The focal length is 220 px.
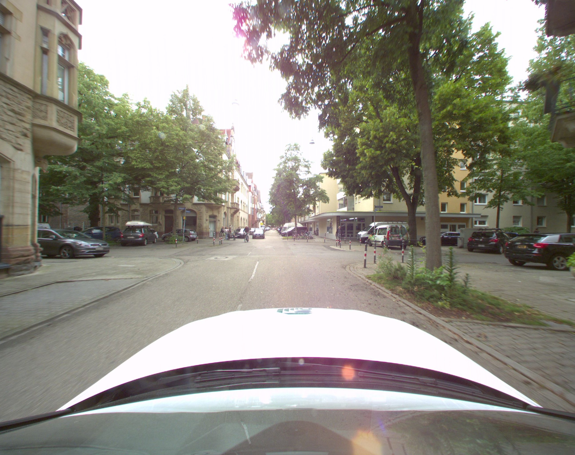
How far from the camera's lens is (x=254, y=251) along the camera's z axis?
13.4 m

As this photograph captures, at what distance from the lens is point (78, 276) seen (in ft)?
20.7

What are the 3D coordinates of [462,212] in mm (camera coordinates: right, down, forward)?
(21469, -1667, 27028)

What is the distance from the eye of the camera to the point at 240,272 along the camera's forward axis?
715 centimetres

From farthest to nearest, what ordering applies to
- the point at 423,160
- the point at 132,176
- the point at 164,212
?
the point at 164,212 → the point at 132,176 → the point at 423,160

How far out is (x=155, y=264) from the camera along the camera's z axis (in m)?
8.91

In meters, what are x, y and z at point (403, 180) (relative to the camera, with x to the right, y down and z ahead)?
(13.73, -5.58, 26.46)

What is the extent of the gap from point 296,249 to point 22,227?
39.3 feet

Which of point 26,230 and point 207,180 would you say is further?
point 207,180

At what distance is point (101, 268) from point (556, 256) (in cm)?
1702

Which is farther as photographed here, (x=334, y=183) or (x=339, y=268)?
(x=334, y=183)

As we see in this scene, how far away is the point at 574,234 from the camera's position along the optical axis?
27.9 feet

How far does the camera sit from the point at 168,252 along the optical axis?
13.1 meters

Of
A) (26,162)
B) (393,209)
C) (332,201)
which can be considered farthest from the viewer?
(332,201)

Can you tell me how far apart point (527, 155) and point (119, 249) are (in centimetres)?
2858

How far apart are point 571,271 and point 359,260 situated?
251 inches

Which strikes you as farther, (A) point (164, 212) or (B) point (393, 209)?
(A) point (164, 212)

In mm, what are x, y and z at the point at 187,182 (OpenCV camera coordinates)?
(-10680, -4379, 22147)

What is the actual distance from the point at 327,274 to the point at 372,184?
10763 millimetres

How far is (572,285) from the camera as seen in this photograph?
17.8 ft

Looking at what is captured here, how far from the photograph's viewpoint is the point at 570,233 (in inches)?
339

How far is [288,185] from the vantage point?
106 feet

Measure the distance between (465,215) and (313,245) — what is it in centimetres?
2086
